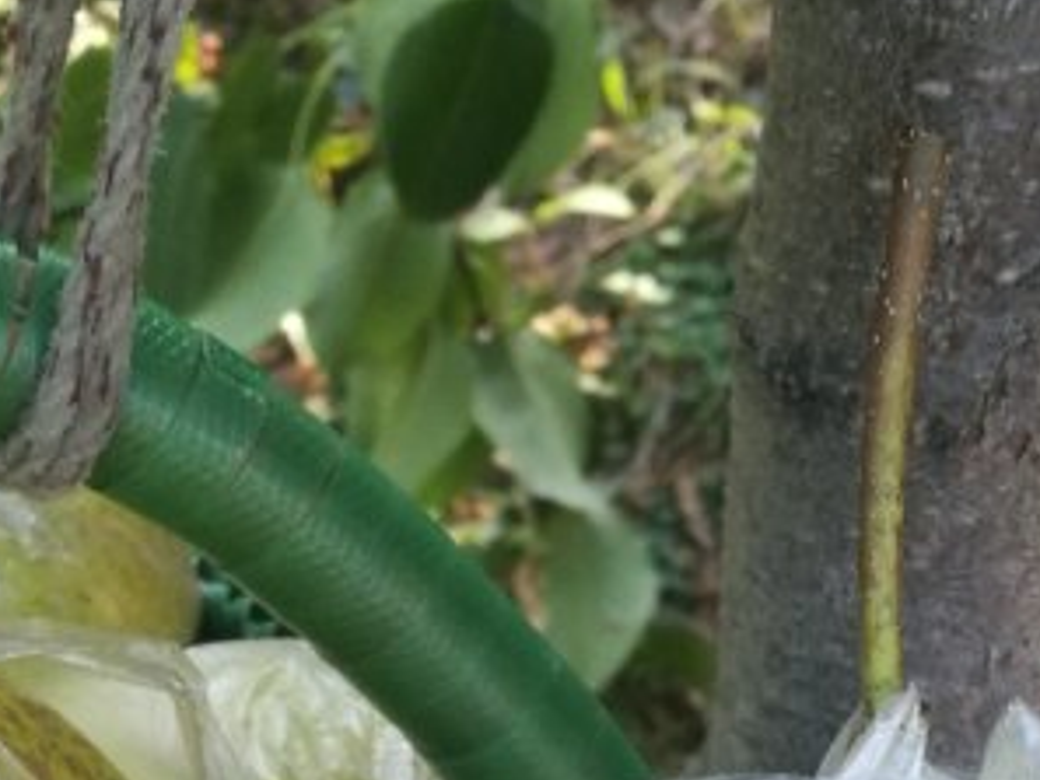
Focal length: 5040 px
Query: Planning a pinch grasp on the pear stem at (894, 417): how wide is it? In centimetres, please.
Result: 0.3 centimetres
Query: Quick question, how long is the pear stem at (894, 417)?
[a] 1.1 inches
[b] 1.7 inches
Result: [b] 1.7 inches
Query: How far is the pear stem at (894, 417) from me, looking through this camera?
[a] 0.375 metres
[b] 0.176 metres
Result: [a] 0.375 metres
